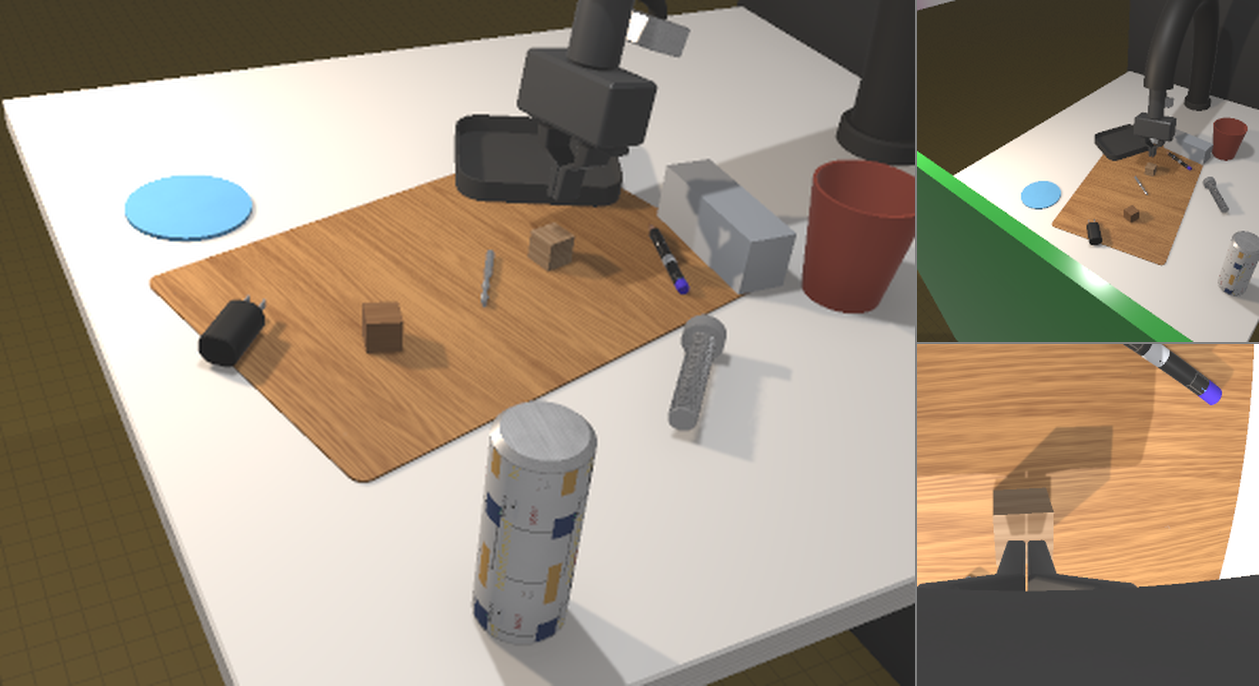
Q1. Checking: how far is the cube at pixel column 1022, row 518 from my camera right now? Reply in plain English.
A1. The cube at pixel column 1022, row 518 sits 0.148 m from the camera.

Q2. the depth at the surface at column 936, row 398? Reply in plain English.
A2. The range from the camera to the surface at column 936, row 398 is 0.140 m.

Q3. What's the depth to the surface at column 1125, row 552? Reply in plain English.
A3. The picture puts the surface at column 1125, row 552 at a depth of 0.201 m.

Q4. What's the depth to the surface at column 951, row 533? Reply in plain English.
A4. Seen from the camera, the surface at column 951, row 533 lies at a depth of 0.172 m.

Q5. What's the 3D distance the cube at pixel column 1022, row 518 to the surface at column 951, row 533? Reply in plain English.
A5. In the real scene, the cube at pixel column 1022, row 518 and the surface at column 951, row 533 are separated by 0.046 m, point to point.

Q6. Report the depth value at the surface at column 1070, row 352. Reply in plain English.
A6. The surface at column 1070, row 352 sits 0.145 m from the camera.

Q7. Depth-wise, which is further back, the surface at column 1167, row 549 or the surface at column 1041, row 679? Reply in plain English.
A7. Of the surface at column 1167, row 549 and the surface at column 1041, row 679, the camera is farther from the surface at column 1167, row 549.

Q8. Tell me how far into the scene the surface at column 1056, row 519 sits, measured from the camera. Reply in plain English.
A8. Looking through the camera, the surface at column 1056, row 519 is about 0.181 m away.

